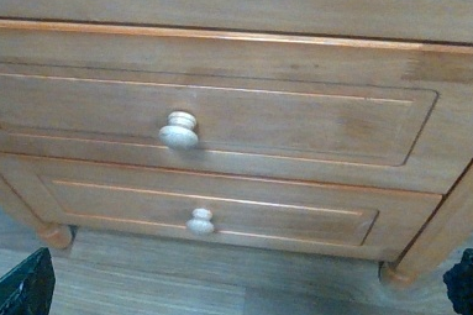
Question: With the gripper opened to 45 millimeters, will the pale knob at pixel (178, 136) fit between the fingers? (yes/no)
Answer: Yes

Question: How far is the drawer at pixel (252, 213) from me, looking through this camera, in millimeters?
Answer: 429

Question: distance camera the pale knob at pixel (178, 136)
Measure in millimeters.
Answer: 306

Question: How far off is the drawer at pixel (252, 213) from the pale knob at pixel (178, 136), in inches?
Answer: 5.9

